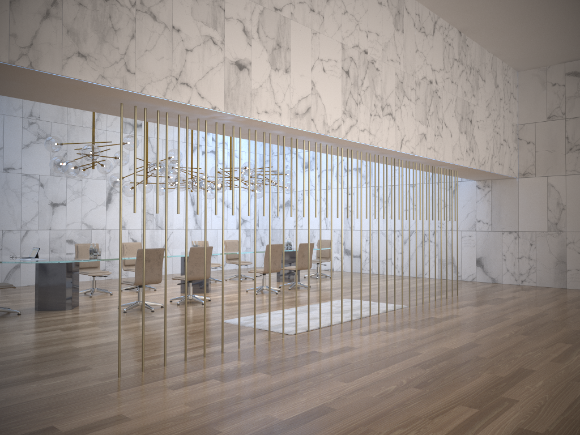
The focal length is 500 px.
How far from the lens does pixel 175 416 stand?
357 centimetres

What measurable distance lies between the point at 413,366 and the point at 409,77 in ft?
15.8

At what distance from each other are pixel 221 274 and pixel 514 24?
932cm

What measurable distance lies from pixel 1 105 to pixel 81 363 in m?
8.23

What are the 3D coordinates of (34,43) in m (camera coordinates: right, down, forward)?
(-1.88, -1.28, 3.70)

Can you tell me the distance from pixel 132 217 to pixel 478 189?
8846mm

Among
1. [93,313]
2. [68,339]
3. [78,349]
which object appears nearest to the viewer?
[78,349]

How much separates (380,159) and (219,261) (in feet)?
26.4

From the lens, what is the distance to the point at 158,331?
642cm

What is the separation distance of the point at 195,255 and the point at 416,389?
5265 mm

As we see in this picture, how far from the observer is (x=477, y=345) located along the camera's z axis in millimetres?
5705

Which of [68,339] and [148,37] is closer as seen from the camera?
[148,37]

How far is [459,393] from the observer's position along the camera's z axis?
406cm

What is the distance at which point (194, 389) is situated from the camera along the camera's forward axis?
415 centimetres

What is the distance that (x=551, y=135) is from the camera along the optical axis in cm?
1129

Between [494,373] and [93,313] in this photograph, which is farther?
[93,313]

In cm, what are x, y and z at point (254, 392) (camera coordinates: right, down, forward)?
(-29, 142, 407)

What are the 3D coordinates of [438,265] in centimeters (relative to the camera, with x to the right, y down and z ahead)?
(386, 124, 1304)

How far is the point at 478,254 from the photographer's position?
1236 centimetres

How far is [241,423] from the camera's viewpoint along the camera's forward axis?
343cm

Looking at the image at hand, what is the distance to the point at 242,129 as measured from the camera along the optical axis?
600 cm

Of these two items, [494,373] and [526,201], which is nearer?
[494,373]

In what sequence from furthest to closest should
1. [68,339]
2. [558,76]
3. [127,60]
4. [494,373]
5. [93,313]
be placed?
1. [558,76]
2. [93,313]
3. [68,339]
4. [494,373]
5. [127,60]
